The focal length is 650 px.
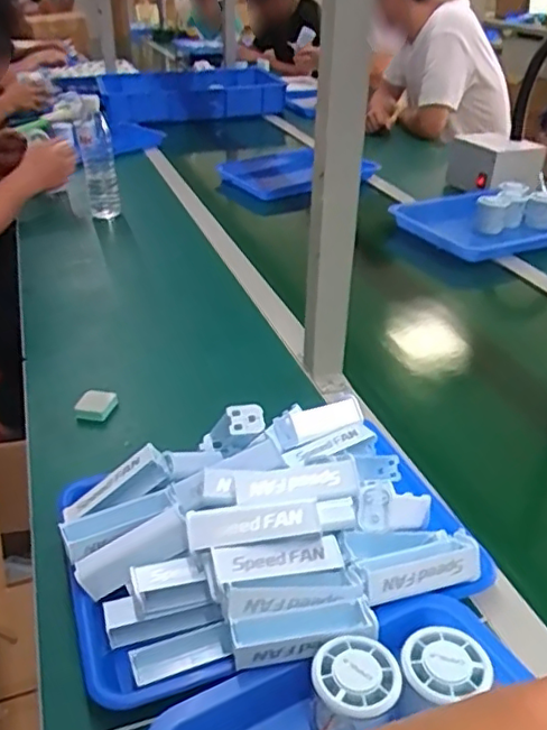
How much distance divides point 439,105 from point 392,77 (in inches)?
12.29

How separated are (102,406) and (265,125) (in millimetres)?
1731

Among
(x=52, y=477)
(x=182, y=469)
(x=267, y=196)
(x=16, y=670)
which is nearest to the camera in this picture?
(x=182, y=469)

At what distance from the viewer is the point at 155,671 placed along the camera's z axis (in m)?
0.464

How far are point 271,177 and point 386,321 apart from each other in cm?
114.8

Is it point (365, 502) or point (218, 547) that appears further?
point (365, 502)

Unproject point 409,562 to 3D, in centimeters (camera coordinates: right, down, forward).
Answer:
(10.5, 15.2, 49.7)

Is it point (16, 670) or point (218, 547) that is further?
point (16, 670)

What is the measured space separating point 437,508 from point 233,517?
213 millimetres

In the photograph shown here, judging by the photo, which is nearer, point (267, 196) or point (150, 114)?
point (267, 196)

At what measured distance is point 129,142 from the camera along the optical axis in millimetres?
1918

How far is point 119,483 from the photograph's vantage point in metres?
0.571

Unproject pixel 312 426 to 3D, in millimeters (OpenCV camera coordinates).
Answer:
(37, 61, 634)

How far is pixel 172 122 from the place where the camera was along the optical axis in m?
2.222

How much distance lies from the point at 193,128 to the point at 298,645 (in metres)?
2.084

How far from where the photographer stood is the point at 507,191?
1302 millimetres

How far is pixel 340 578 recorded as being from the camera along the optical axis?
482 millimetres

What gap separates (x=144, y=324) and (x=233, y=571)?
0.526 m

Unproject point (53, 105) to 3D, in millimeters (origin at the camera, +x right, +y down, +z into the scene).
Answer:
(-699, -816, 2093)

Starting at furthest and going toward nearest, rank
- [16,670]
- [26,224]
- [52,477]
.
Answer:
1. [26,224]
2. [16,670]
3. [52,477]

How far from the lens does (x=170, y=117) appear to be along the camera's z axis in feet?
7.271

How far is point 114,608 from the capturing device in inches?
19.64

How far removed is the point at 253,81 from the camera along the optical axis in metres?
2.178
